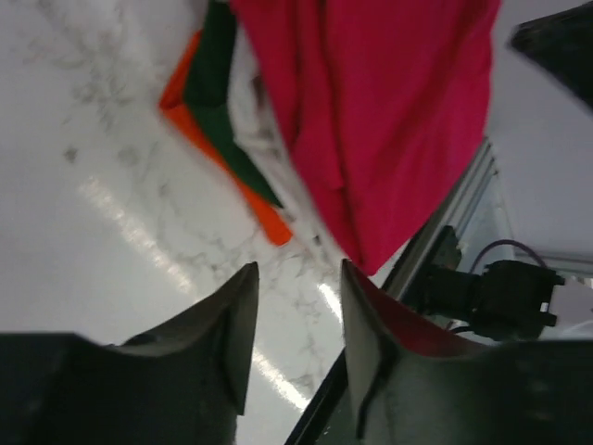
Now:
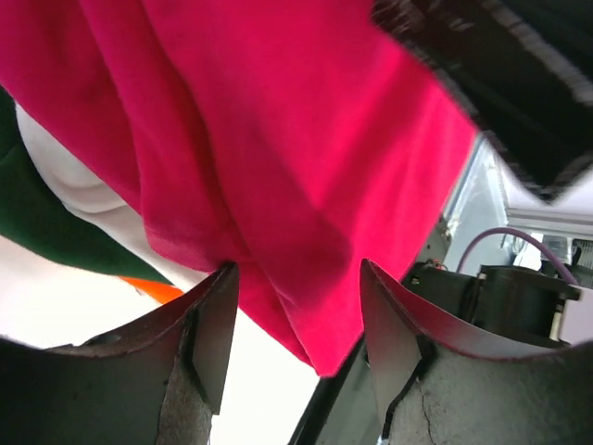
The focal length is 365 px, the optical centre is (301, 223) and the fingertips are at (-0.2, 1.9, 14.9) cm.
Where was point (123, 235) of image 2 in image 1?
[264, 163]
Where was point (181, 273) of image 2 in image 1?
[293, 196]
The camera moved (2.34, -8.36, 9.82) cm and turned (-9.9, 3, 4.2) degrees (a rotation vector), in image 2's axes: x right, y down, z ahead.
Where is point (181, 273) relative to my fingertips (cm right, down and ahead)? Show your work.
Match in image 1: (293, 196)
Lens distortion: small
Without the rotation = (293, 196) rotated by (9.9, -3, -4.2) degrees = (269, 132)
Parallax in y = 132 - 273 = -141 px
Pixels from centre = 132 - 223 = -91 px
Depth = (focal length * move down - pixels from centre * move ahead) / parallax = (365 * (-8.36) - (-91) * 9.82) / (-141) = (-3051.4 - (-893.62)) / (-141) = -2157.78 / (-141) = 15.3 cm
Right of the camera = (x - centre x) * depth / focal length = (181 - 301) * 15.3 / 365 = -5.0 cm
Down from the camera = (y - centre y) * depth / focal length = (273 - 223) * 15.3 / 365 = 2.1 cm
Offset = (right, down, depth) - fingertips = (-5.0, 2.1, 15.3) - (-0.2, 1.9, 14.9) = (-4.8, 0.2, 0.4) cm
Between the fingers? maybe
